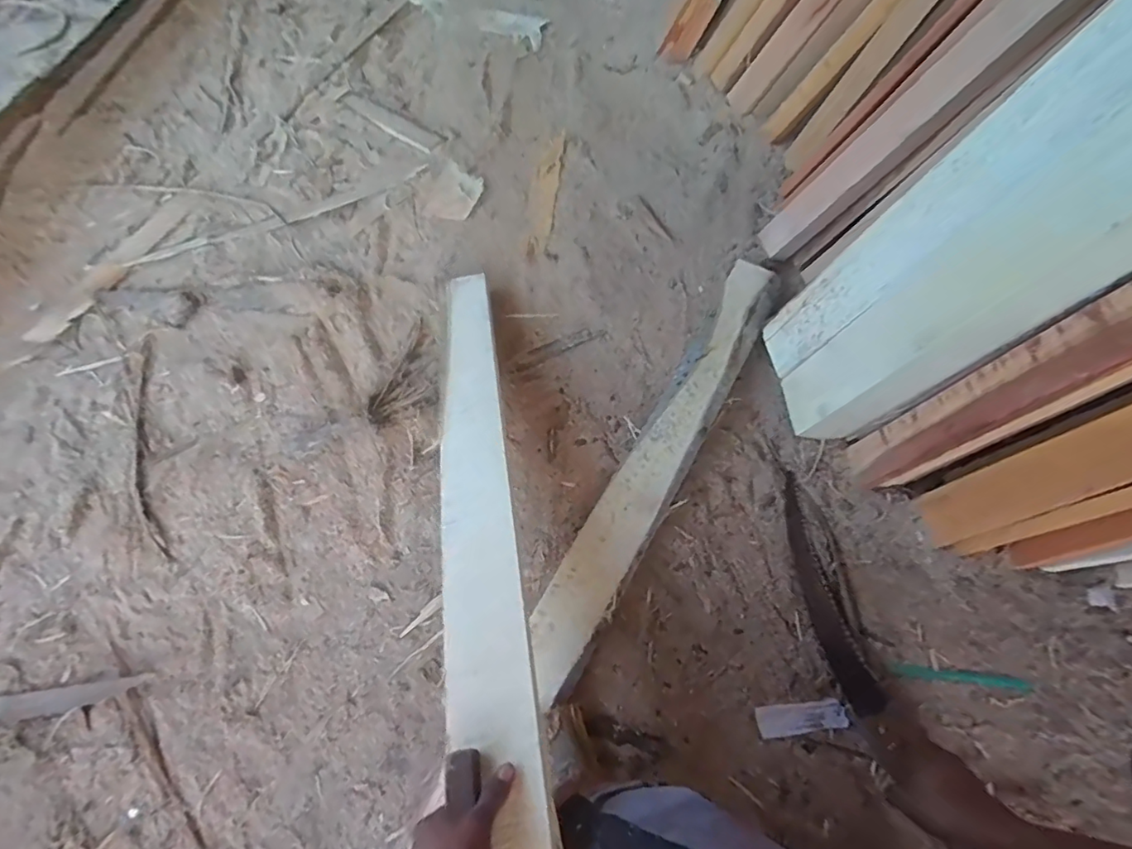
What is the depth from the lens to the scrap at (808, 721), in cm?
68.6
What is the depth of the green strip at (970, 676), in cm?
71.8
